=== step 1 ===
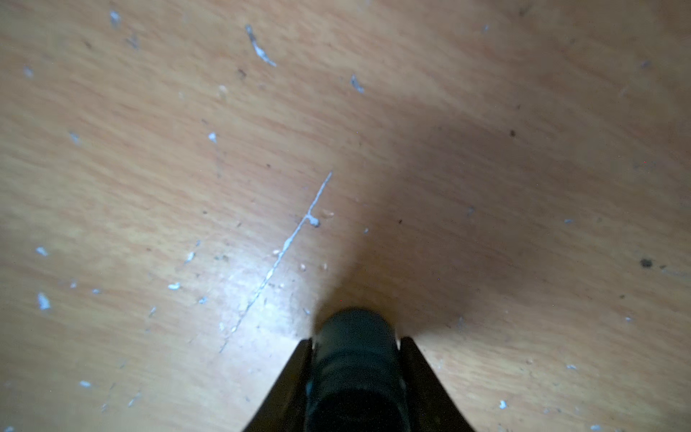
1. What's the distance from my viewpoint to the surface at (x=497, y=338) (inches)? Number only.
4
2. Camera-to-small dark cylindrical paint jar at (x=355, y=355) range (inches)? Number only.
3
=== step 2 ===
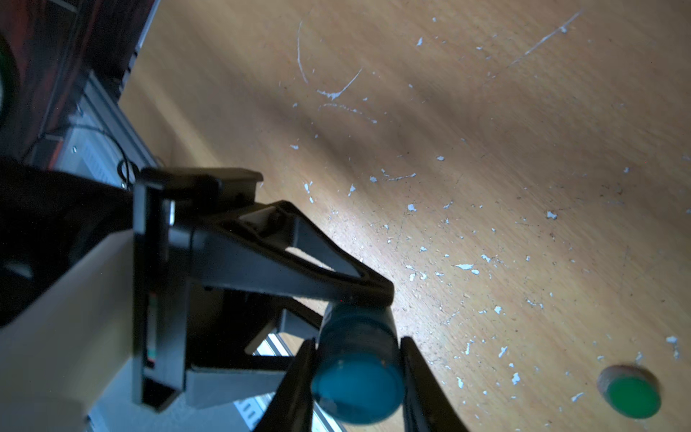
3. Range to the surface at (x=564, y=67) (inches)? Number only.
8
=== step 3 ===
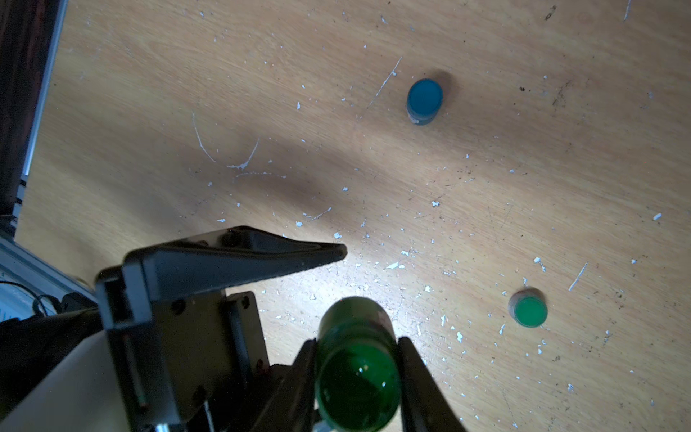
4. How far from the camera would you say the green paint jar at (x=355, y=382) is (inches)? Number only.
3
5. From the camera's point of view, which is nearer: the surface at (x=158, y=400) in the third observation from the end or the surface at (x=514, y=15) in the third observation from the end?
surface at (x=514, y=15) in the third observation from the end
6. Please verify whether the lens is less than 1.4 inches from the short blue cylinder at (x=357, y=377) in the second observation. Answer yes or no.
no
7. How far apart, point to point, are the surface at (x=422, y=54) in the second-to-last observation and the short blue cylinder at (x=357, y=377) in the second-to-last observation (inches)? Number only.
10
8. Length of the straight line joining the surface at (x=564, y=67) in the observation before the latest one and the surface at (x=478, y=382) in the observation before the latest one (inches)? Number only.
11
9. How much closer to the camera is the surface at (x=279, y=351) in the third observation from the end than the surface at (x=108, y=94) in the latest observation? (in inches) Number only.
9
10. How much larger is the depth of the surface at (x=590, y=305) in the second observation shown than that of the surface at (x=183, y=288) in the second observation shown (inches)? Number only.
4
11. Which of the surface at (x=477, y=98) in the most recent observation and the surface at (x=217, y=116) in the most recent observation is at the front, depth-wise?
surface at (x=477, y=98) in the most recent observation
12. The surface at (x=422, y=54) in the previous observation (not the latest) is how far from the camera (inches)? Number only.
9
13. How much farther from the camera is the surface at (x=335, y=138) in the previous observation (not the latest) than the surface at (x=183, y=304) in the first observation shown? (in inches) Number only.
7
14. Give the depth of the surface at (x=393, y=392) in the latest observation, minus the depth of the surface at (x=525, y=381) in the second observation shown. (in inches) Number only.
-6
